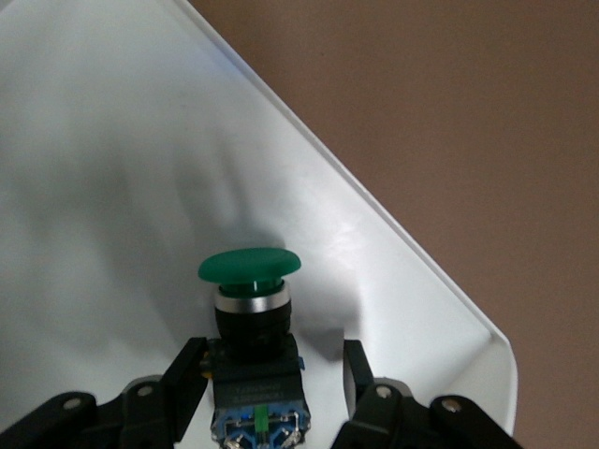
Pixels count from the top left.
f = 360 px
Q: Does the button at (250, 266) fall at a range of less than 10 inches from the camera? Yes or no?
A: Yes
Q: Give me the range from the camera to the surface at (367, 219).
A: 16.9 centimetres
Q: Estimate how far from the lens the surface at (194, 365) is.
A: 13.8 centimetres
